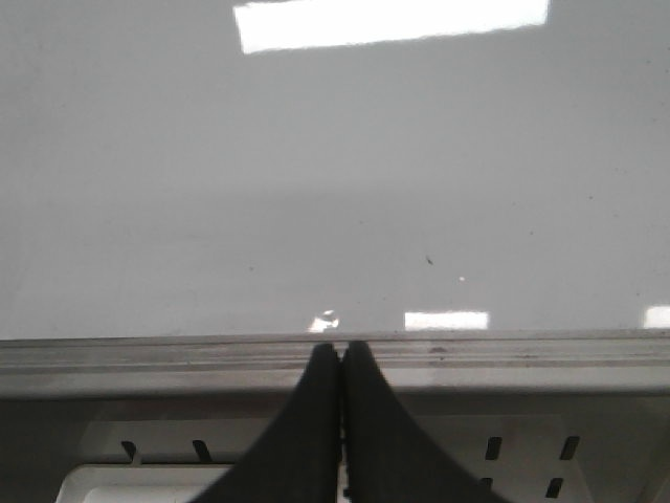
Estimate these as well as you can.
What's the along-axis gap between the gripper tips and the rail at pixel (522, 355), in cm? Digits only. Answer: 4.4
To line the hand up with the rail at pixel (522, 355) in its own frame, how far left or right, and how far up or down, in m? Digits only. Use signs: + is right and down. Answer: 0.060, 0.023
